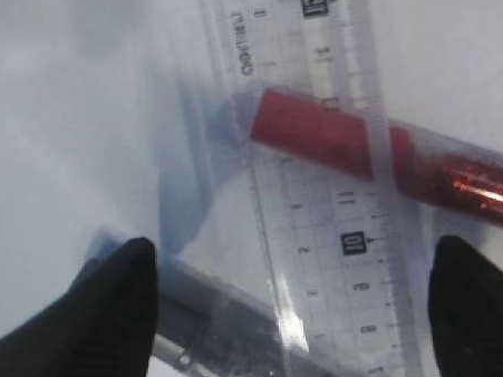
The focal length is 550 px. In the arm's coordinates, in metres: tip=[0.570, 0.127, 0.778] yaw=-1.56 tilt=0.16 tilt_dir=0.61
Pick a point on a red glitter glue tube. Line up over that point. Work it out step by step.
Red glitter glue tube: at (461, 183)
Spot straight below the gripper: (294, 262)
Error right in the picture ≈ 0.035 m
Error up in the picture ≈ 0.021 m
Picture right, in the arm's axes = (cos(yaw), sin(yaw)) = (cos(-1.56), sin(-1.56)) = (0.011, -1.000)
Picture up, in the arm's axes = (-sin(yaw), cos(yaw)) = (1.000, 0.011)
Move = error right × picture right + error up × picture up = 0.035 × (0.011, -1.000) + 0.021 × (1.000, 0.011) = (0.021, -0.035) m
Goal = tip + move = (0.570, 0.127) + (0.021, -0.035) = (0.591, 0.092) m
Distance to move = √(0.021² + (-0.035)²) = 0.041 m
Lined up already (within 0.02 m)? 0.041 ≥ 0.02, so no
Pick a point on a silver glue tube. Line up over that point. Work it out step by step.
Silver glue tube: at (228, 355)
Spot straight below the gripper: (294, 262)
Error right in the picture ≈ -0.015 m
Error up in the picture ≈ -0.022 m
Picture right, in the arm's axes = (cos(yaw), sin(yaw)) = (cos(-1.56), sin(-1.56)) = (0.011, -1.000)
Picture up, in the arm's axes = (-sin(yaw), cos(yaw)) = (1.000, 0.011)
Move = error right × picture right + error up × picture up = -0.015 × (0.011, -1.000) + (-0.022) × (1.000, 0.011) = (-0.022, 0.015) m
Goal = tip + move = (0.570, 0.127) + (-0.022, 0.015) = (0.548, 0.142) m
Distance to move = √((-0.022)² + 0.015²) = 0.027 m
Lined up already (within 0.02 m)? 0.027 ≥ 0.02, so no
